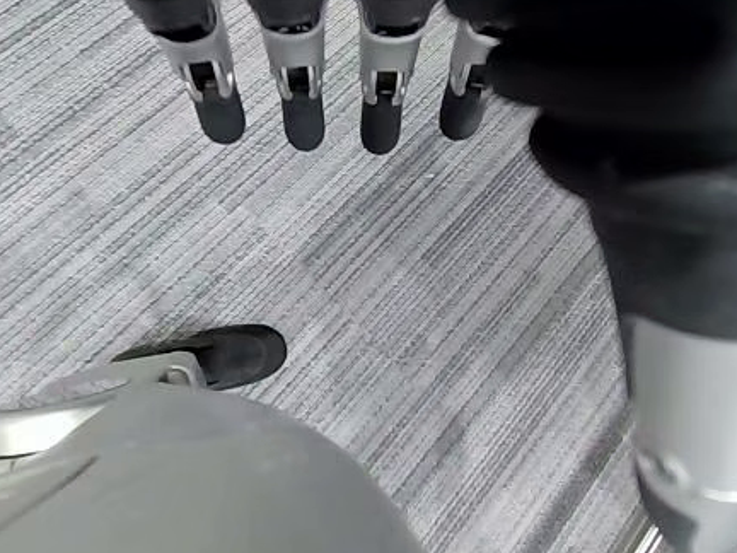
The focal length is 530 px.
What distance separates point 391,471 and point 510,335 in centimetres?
23.9

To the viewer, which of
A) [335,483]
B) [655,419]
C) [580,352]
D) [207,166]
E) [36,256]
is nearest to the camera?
[655,419]

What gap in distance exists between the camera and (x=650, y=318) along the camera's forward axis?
0.068m

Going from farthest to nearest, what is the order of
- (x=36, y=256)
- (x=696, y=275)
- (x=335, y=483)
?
(x=36, y=256)
(x=335, y=483)
(x=696, y=275)

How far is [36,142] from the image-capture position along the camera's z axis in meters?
0.568

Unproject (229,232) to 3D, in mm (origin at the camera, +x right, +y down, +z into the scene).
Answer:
(-161, -51, 621)

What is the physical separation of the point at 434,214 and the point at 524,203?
143 mm

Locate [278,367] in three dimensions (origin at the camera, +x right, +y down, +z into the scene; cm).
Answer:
(-10.3, 10.5, 62.3)

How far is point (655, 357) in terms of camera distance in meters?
0.073

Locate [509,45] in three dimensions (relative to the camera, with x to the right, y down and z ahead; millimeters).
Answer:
(17, -27, 62)

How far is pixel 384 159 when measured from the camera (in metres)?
0.689

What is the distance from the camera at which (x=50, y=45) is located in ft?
1.903

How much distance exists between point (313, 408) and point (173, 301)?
0.202 metres

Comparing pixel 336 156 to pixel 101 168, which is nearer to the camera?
pixel 101 168

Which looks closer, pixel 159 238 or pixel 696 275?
pixel 696 275

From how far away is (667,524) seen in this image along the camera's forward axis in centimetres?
10.1

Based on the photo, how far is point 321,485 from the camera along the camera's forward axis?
4.67 inches

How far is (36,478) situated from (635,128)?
5.39 inches

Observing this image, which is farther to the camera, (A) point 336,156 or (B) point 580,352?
(B) point 580,352

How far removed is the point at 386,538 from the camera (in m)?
0.113

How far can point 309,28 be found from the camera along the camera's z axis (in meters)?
0.138

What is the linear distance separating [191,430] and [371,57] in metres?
0.106

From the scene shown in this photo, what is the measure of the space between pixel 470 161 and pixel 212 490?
26.52 inches
